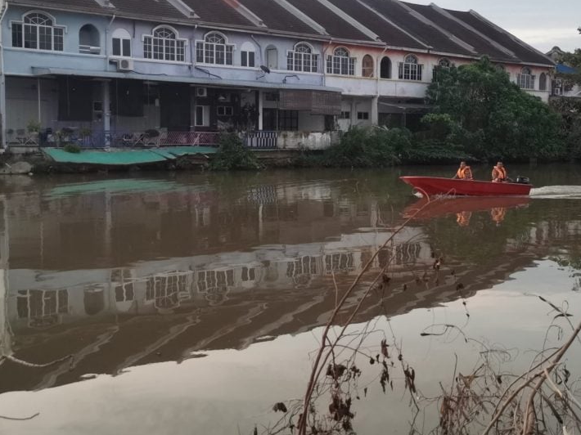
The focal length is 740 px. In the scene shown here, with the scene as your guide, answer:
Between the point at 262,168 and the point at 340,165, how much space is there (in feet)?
13.3

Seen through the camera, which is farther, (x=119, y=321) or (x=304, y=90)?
(x=304, y=90)

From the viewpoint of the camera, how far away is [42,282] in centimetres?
1034

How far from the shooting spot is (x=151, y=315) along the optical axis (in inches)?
340

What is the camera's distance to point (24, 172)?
25.5 metres

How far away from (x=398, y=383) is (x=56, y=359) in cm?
327

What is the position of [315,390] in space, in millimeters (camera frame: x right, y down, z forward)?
(209, 1438, 6164)

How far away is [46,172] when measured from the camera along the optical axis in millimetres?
25969

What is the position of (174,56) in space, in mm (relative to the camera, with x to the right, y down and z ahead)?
(-4718, -6561, 30137)

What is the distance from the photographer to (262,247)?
13224 millimetres

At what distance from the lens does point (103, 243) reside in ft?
43.9

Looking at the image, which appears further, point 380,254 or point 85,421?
point 380,254

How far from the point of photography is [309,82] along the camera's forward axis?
3441cm

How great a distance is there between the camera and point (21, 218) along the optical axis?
16.2 m

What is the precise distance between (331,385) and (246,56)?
27.4 metres

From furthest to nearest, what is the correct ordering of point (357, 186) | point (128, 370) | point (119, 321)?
point (357, 186)
point (119, 321)
point (128, 370)

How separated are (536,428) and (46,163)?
77.1 feet

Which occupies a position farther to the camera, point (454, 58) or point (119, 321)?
point (454, 58)

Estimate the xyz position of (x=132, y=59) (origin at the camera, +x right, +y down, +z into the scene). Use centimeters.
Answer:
(-613, -618, 2888)

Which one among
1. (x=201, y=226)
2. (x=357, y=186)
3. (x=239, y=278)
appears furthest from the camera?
(x=357, y=186)

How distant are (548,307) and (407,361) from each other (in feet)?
9.36

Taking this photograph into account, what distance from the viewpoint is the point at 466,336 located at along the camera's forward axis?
307 inches

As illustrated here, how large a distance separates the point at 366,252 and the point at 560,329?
5.21 metres
